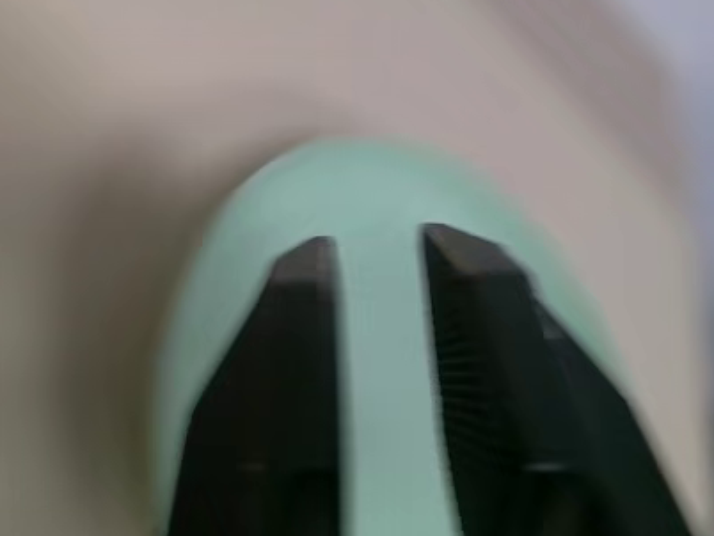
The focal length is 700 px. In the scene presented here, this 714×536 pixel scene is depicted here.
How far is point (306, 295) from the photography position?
0.077 m

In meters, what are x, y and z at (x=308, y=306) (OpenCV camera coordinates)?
(-0.005, 0.004, 0.076)

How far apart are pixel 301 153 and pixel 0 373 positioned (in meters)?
0.108

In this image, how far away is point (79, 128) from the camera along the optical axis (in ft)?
0.610

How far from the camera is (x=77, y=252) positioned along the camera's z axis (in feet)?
0.569

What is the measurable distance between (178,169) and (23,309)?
6.2 centimetres

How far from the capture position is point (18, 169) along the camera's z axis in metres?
0.172

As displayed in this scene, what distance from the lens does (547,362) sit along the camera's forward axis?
0.069 metres

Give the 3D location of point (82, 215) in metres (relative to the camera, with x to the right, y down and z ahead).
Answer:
(-0.072, -0.014, 0.178)

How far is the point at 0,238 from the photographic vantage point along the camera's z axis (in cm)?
16.3

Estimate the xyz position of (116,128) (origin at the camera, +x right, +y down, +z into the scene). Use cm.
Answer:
(-6.9, -4.0, 19.3)

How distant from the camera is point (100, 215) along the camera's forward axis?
0.181m

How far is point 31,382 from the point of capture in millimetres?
156

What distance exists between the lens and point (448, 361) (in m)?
0.083
